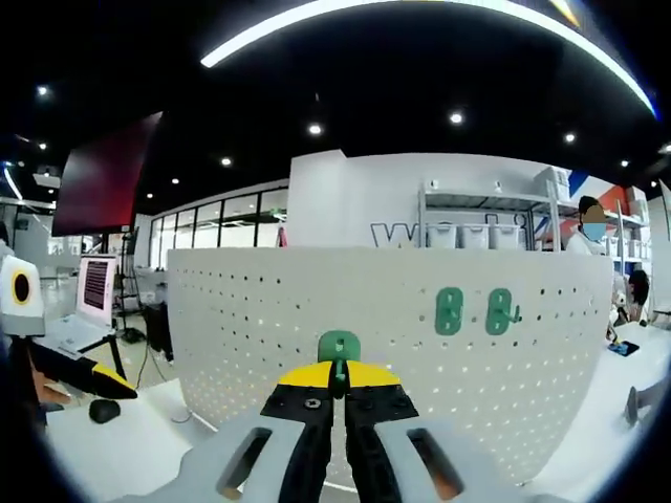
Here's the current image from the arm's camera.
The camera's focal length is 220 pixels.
[request] distance from camera to the green hook assembly located at (x=339, y=347)?
[reply] 126 millimeters
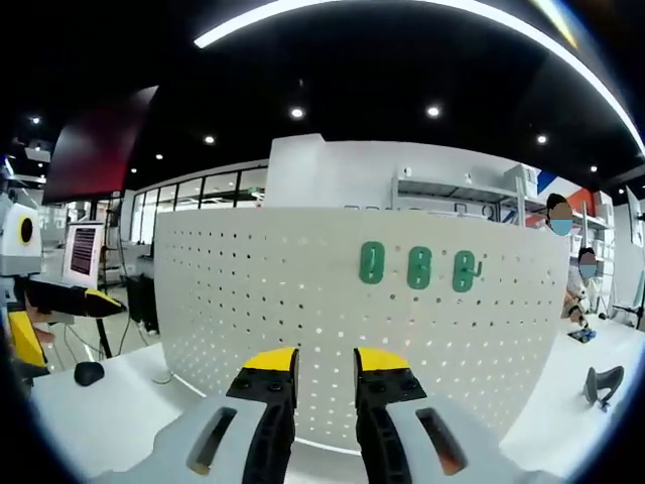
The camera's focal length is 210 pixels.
[request] distance from camera to the thin metal hook located at (x=479, y=269)?
[reply] 187 millimeters
